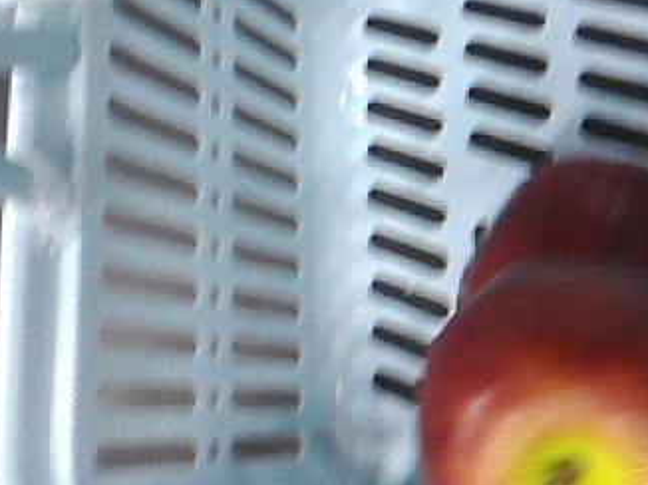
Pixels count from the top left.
[request] I want to know how far the point at (358,259) is from the camera.
[1] 76.7 cm
[2] 36.0 cm
[reply] [2] 36.0 cm
[request] camera distance: the point at (559,96) less than the point at (549,470)?
[1] Yes
[2] No
[reply] [2] No
[request] Tell me how far into the scene the point at (625,82) sits, measured from the camera.
[1] 128.6 cm
[2] 65.6 cm
[3] 33.5 cm
[4] 252.2 cm
[reply] [3] 33.5 cm
[request] How far is the point at (358,259) away from the point at (118,203)?
[1] 11.4 cm
[2] 33.0 cm
[3] 19.4 cm
[reply] [1] 11.4 cm
[request] Compute the depth of the point at (118,203) in camera coordinates.
[1] 56.9 cm
[2] 27.1 cm
[3] 12.9 cm
[reply] [2] 27.1 cm
